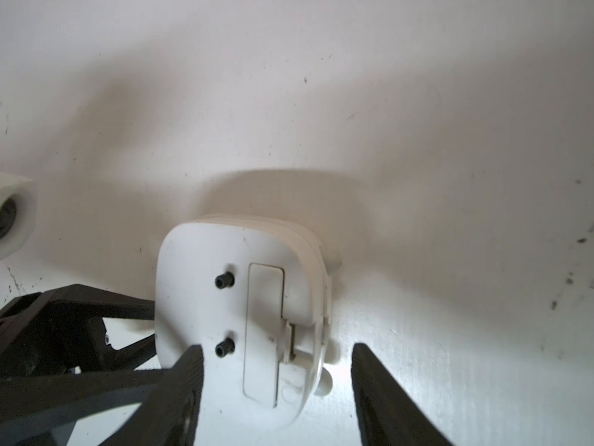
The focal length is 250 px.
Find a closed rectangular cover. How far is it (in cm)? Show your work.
Pixel: (262, 328)
Opposite edges: (262, 404), (269, 266)
Span in the image = sqrt((269 - 262)**2 + (404 - 266)**2) = 138 px
Actual span ~ 5.6 cm
Depth = focal length * actual span / span in the image = 250 * 5.6 / 138 = 10.1 cm
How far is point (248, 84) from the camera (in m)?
0.147
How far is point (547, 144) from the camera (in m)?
0.100
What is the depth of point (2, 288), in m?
0.265
